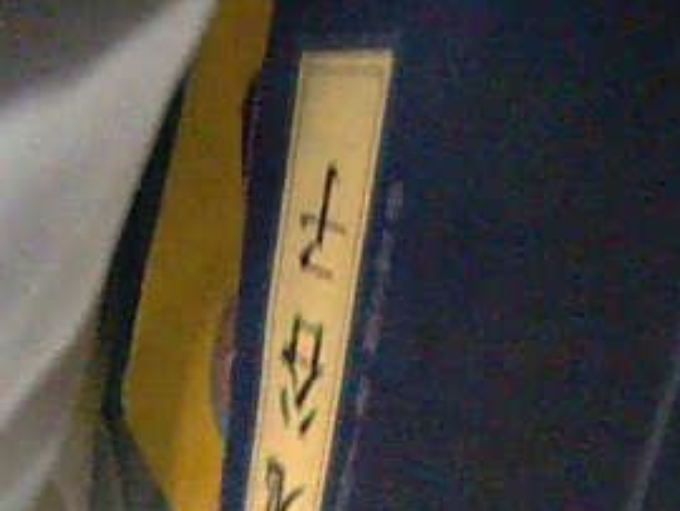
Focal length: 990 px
(1) In terms of distance from the camera, does pixel (x=613, y=328) exceed pixel (x=394, y=434)?
Solution: Nope
(2) Tell me how far into the scene the narrow cream label at (x=308, y=331) sits, measured from the camera. Measure in cm.
Solution: 11.3
(3) What's the distance from my viewpoint to pixel (x=572, y=154), in cm?
Solution: 6.7
(4) Compare the depth of pixel (x=618, y=356) and pixel (x=114, y=507); which is closer to the camera?
Solution: pixel (x=618, y=356)
(5) I need to know: is pixel (x=424, y=215) over 6 centimeters from the camera?
Solution: Yep
(6) What's the camera's distance to pixel (x=610, y=232), in cm?
Solution: 6.1
(7) Let me check the distance from the narrow cream label at (x=308, y=331) to pixel (x=114, y=507). Measure in cm.
Solution: 7.7
